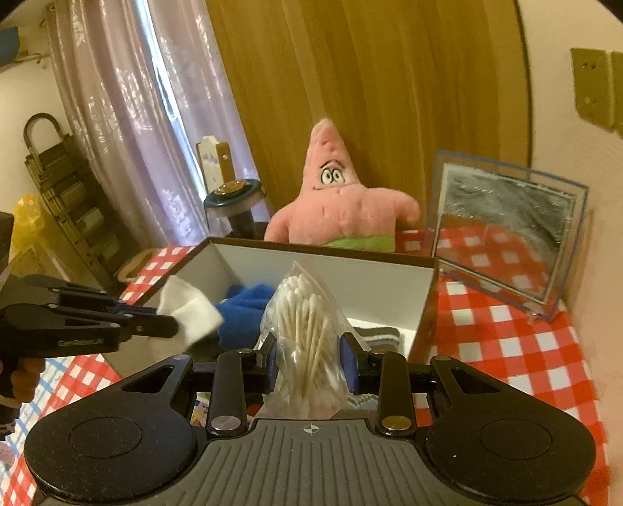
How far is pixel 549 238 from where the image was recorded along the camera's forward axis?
0.259 meters

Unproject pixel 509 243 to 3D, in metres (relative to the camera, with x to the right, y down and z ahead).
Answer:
(0.254, -0.033, 0.308)

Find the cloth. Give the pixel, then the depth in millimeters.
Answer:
[190, 307], 241 millimeters

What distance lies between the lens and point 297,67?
0.386m

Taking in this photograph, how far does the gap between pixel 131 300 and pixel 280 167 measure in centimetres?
43.2

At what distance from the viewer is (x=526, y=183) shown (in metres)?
0.268

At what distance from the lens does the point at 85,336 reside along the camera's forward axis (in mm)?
138

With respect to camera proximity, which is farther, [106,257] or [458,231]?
[106,257]

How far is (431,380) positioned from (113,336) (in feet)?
0.613

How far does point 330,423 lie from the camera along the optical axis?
5.8cm

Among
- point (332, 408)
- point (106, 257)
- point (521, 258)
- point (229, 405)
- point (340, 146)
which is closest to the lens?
point (229, 405)

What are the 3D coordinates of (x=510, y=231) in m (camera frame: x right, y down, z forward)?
(0.251, -0.049, 0.302)

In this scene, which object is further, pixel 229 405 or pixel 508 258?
pixel 508 258

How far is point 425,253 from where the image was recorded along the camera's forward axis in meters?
0.417

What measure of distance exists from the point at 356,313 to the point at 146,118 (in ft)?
5.577

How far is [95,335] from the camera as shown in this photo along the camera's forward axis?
0.146m

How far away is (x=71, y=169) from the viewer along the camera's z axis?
157.5 cm

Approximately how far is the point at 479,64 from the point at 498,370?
436mm
